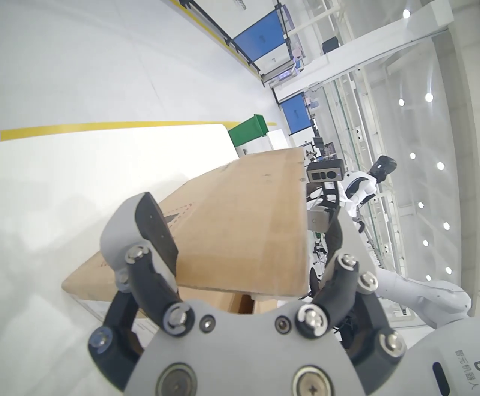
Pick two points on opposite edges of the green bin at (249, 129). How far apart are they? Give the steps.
Actual size ≈ 22.2 cm
Opposite edges: (244, 121), (252, 140)
Apparent size = sqrt((252 - 244)^2 + (140 - 121)^2) = 21 px
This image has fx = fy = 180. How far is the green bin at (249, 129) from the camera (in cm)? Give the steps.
Depth = focal length * actual size / apparent size = 180 * 22.2 / 21 = 190.3 cm
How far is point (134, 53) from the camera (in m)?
1.233
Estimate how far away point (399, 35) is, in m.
3.332
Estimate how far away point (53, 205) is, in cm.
21.1
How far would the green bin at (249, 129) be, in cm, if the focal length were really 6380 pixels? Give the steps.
Depth = focal length * actual size / apparent size = 6380 * 22.2 / 21 = 6744.6 cm
